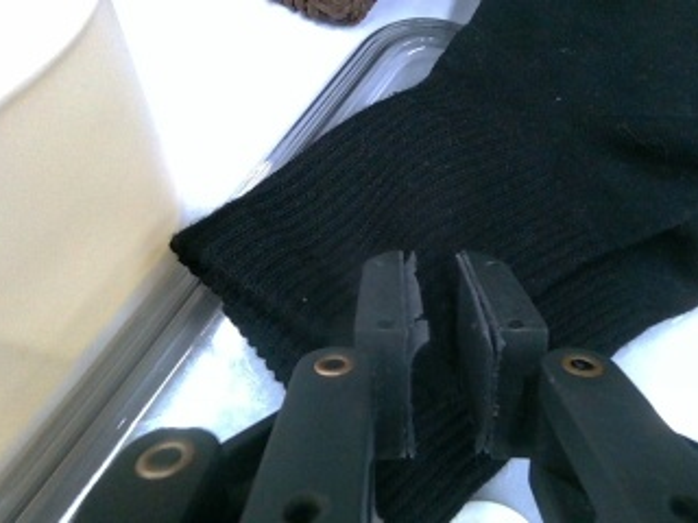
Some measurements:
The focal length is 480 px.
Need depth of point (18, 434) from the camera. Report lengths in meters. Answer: 0.108 meters
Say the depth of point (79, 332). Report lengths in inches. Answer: 4.3 inches
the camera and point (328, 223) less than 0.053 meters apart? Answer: nope
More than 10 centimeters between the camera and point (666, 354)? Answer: yep
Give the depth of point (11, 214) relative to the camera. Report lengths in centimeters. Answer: 7.3 centimeters
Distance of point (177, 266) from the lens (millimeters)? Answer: 129 millimeters
